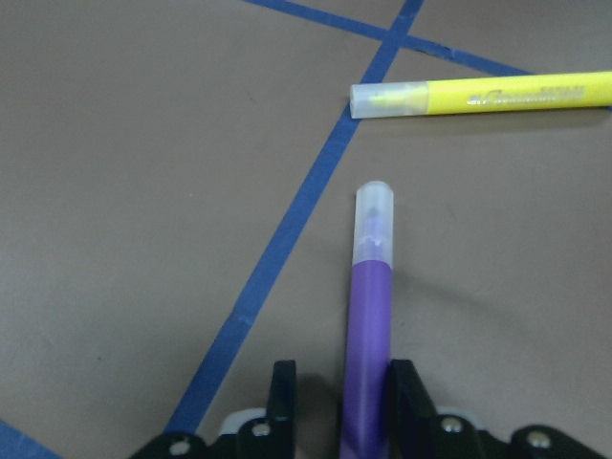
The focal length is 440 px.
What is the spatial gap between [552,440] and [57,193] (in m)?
0.202

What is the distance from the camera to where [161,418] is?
15.3 centimetres

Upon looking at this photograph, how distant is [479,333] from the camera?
167 millimetres

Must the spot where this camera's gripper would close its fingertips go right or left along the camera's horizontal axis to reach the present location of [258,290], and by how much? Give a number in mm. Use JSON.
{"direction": "left", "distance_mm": 32}

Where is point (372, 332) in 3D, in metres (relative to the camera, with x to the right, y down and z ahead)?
(0.022, 0.036, 0.156)

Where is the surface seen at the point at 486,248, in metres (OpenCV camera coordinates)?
(0.073, 0.007, 0.183)

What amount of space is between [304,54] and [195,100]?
0.063m

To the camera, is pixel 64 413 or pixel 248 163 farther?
pixel 248 163

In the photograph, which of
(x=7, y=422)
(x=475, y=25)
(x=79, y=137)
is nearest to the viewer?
(x=7, y=422)

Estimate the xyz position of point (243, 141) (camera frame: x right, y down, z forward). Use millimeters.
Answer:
(-31, -43, 209)

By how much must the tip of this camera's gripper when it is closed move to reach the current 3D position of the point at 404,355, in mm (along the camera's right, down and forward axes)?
(23, -12, 3)

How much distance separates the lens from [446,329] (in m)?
0.167

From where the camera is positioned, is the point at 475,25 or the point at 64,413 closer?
the point at 64,413

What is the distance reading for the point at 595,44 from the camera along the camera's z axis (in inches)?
9.43

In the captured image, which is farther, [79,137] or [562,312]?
[79,137]

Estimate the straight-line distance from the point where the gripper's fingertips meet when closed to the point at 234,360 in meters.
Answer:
0.041

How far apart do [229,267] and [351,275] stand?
0.049 metres

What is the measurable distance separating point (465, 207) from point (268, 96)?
0.109 meters

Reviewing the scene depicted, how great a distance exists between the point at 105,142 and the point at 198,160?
0.046m

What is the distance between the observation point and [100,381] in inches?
6.26

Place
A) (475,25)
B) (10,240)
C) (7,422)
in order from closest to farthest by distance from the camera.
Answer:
(7,422)
(10,240)
(475,25)

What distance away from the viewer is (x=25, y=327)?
16.8 centimetres

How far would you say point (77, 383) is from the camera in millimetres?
159

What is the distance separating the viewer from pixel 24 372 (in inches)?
6.31

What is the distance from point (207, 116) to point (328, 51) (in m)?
0.075

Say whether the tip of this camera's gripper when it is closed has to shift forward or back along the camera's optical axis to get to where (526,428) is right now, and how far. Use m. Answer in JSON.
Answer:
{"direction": "back", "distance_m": 0.050}

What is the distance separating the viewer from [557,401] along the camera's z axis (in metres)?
0.155
